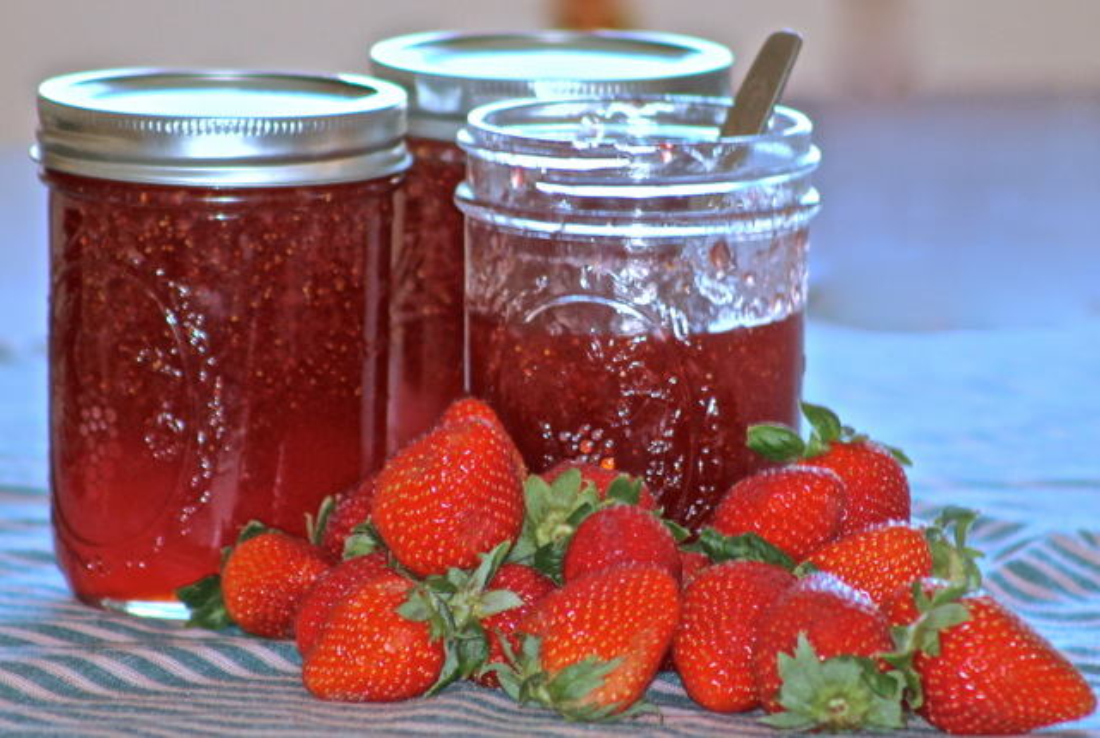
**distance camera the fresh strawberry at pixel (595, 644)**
0.432 m

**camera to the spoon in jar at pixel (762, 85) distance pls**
0.529 m

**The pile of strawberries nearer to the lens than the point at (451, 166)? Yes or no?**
yes

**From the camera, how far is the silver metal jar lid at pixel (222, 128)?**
0.498 m

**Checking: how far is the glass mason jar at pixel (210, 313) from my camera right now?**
0.502 m

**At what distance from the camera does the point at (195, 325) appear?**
0.502 m

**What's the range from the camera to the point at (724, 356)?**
0.506 m

